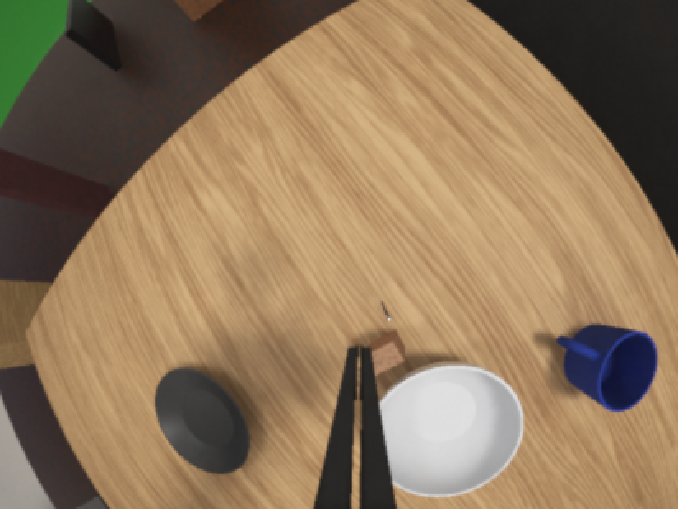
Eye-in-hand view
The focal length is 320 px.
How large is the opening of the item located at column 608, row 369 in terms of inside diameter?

approximately 7.5 cm

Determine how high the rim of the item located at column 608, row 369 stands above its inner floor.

approximately 6.9 cm

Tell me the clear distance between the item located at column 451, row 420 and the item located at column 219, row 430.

approximately 14.9 cm

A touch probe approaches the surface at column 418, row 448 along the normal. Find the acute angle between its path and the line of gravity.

approximately 39 degrees

